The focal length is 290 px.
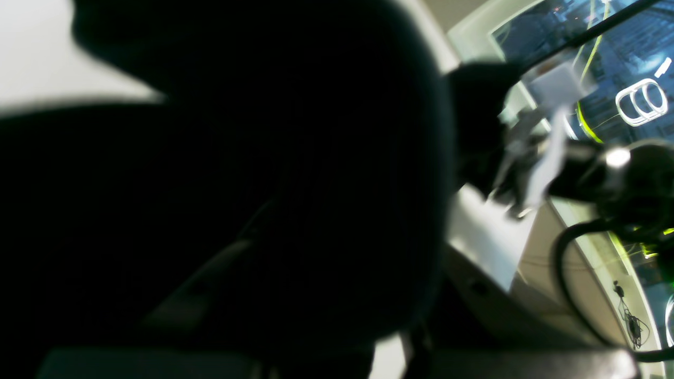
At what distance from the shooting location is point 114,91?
140mm

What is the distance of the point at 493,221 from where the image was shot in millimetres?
334

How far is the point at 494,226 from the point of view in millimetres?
330

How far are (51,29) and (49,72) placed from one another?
2.6 centimetres

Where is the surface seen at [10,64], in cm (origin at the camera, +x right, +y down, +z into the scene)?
(-14.4, -5.5, 12.8)

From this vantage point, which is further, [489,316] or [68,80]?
[68,80]

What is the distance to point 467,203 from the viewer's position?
313 millimetres

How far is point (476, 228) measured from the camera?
305mm

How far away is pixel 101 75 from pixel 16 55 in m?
0.032

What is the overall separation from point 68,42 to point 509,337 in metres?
0.214

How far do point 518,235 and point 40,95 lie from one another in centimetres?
43.5

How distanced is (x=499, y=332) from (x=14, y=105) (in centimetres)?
19.0

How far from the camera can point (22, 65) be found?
0.131m

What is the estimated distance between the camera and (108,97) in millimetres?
138

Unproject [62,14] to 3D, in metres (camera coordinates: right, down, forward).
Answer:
(-0.139, -0.089, 0.148)

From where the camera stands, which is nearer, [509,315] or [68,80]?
[509,315]

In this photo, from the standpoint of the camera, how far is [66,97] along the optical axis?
0.439ft

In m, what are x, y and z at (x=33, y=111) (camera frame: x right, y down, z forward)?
(-0.128, -0.033, 0.123)

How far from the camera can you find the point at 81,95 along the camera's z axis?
0.447ft

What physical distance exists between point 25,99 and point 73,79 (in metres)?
0.021
